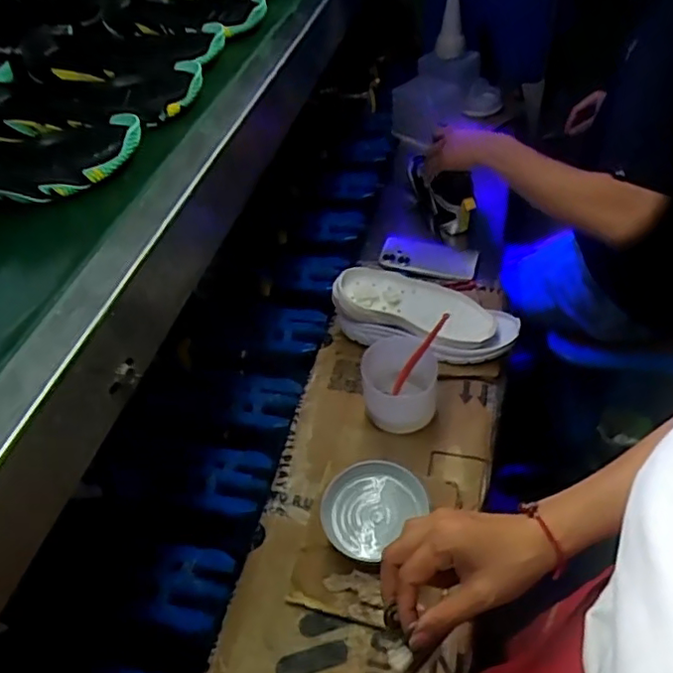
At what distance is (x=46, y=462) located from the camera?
0.362 metres

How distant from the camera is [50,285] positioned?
18.20 inches

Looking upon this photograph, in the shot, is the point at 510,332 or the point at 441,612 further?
the point at 510,332

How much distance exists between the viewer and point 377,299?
82.5 centimetres

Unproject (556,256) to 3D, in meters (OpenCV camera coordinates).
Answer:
(0.423, -0.154, 1.128)

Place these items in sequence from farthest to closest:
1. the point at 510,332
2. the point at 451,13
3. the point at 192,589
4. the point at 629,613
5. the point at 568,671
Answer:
the point at 451,13 > the point at 510,332 > the point at 192,589 > the point at 568,671 > the point at 629,613

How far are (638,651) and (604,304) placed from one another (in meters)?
0.928

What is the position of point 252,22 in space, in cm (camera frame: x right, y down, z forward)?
(-10.1, -37.7, 70.2)

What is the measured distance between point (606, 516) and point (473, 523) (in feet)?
0.303

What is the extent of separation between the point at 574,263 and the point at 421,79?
47.6 centimetres

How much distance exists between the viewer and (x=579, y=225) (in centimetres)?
96.1

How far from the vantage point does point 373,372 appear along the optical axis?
0.792m

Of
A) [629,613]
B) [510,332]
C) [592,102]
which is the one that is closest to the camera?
[629,613]

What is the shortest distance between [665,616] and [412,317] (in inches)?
24.50

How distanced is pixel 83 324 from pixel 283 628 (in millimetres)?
395

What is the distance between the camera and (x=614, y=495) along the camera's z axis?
414 mm

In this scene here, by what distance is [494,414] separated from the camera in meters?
0.777

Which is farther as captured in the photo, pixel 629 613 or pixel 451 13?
pixel 451 13

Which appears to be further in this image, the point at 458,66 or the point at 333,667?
the point at 458,66

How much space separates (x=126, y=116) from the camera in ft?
1.827

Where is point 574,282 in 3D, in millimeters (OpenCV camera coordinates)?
(439, -100, 1081)

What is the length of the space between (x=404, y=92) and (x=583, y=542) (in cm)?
99.3

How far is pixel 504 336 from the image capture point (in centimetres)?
79.7
